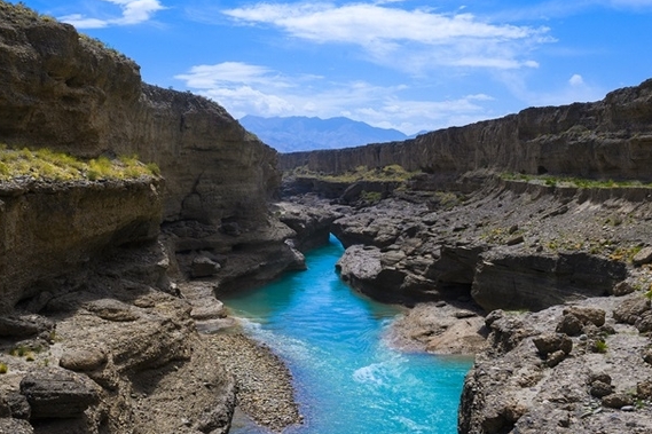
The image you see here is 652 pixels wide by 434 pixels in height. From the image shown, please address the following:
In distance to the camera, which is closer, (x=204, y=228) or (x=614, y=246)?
(x=614, y=246)

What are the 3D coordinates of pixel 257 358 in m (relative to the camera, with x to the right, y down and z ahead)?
(-3.49, 7.20, 31.49)

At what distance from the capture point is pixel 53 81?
2380cm

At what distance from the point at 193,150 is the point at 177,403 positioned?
36028 millimetres

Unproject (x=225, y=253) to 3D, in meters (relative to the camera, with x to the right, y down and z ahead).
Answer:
(-8.56, 3.11, 52.65)

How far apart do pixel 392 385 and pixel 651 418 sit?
52.3 ft

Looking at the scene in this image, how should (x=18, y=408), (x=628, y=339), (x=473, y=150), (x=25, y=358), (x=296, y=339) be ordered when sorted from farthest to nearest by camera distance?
(x=473, y=150) → (x=296, y=339) → (x=628, y=339) → (x=25, y=358) → (x=18, y=408)

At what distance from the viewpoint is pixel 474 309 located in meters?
39.1

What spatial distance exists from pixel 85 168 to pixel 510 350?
16.8 metres

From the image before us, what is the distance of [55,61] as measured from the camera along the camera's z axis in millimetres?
23713

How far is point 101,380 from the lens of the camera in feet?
54.5

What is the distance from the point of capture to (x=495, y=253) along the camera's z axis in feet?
118

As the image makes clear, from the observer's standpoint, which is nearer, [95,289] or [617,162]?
[95,289]

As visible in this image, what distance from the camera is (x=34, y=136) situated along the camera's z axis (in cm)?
2377

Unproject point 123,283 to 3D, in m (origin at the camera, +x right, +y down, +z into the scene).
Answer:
(-7.92, 2.60, 24.15)

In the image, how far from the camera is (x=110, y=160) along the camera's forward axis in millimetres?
27120

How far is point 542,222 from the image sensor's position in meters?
38.8

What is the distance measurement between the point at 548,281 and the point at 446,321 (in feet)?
24.0

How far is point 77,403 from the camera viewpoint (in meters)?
14.7

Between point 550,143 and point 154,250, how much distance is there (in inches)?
1465

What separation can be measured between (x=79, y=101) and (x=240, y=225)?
31.6 metres

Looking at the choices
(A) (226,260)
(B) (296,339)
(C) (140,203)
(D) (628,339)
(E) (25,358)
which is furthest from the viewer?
(A) (226,260)

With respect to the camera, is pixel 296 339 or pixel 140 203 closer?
pixel 140 203
